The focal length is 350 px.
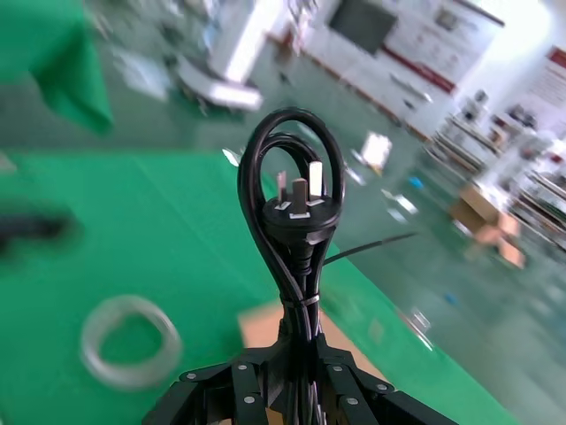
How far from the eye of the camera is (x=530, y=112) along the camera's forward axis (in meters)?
6.023

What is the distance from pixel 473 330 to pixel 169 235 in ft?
9.640

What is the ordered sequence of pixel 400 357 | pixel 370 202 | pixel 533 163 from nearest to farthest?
1. pixel 400 357
2. pixel 370 202
3. pixel 533 163

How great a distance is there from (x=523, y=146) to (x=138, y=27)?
17.935ft

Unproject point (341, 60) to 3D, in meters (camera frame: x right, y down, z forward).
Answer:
(1.180, -3.194, 7.159)

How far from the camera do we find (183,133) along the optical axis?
8.907 feet

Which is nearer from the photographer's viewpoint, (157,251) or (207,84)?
(157,251)

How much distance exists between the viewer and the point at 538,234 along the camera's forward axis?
6053 mm

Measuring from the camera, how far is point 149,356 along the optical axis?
0.374 m

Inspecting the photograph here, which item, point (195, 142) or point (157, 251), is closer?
point (157, 251)

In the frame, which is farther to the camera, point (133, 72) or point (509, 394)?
point (133, 72)

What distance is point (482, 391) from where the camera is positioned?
61.9cm

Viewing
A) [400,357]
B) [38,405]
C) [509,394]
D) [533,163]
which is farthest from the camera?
[533,163]

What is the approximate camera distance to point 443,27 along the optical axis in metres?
6.387

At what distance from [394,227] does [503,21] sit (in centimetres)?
507.2

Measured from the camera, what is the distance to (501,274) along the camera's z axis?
4049mm

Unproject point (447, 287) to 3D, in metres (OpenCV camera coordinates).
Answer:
(1.458, 0.652, 3.101)

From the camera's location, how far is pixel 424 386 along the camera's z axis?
55.6 centimetres

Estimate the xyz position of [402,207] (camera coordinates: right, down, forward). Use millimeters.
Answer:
(1361, -82, 4000)

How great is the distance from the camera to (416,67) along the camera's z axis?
6.712 meters

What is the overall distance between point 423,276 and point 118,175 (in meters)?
2.909

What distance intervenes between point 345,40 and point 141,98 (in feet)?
18.059

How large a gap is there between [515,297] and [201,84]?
3893mm
